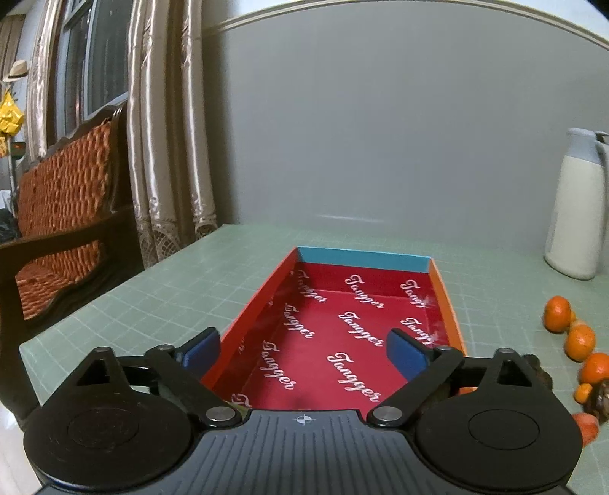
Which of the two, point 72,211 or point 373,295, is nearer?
point 373,295

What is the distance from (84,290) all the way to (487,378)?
0.849 metres

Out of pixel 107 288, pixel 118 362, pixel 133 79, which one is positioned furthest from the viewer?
pixel 107 288

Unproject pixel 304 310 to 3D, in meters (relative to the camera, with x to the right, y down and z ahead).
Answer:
(0.001, 0.056, 0.332)

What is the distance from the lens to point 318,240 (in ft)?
1.861

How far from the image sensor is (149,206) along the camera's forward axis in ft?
2.067

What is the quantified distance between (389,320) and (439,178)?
0.367 metres

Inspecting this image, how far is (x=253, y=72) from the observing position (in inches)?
22.93

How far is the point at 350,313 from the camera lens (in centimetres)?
32.5

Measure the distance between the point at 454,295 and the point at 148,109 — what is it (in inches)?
28.89

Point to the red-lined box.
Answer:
(442,294)

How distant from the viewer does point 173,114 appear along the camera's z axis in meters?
0.591

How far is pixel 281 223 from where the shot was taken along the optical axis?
704mm

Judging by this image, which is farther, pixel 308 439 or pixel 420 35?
pixel 420 35

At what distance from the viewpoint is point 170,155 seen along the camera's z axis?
0.617m

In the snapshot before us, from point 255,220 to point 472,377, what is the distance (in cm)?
69.4

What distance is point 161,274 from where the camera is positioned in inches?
17.14

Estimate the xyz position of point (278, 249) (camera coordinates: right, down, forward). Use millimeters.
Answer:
(-47, -24, 520)
